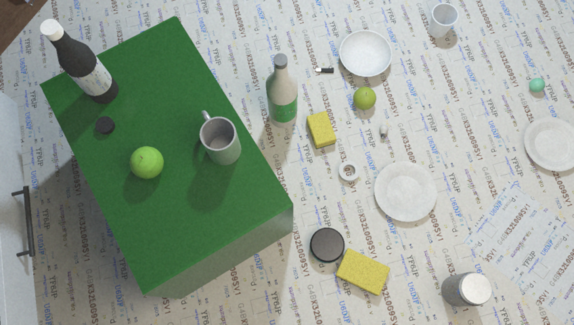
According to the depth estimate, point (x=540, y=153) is 124.4 cm from the camera.
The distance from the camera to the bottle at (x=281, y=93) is 108.8 cm.
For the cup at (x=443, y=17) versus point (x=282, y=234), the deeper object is the cup at (x=443, y=17).
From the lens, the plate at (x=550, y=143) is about 125.2 cm away.
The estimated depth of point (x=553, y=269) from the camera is 115.8 cm.
